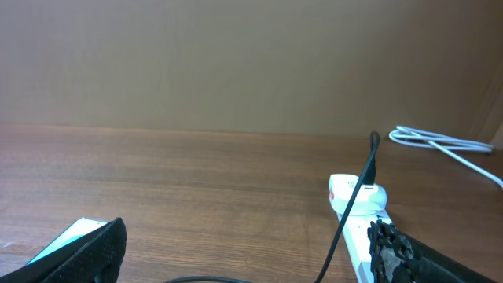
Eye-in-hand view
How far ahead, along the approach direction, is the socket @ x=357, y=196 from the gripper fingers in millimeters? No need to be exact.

199 mm.

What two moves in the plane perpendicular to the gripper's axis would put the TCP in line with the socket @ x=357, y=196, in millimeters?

It's 140 mm right and 132 mm down in the gripper's frame.

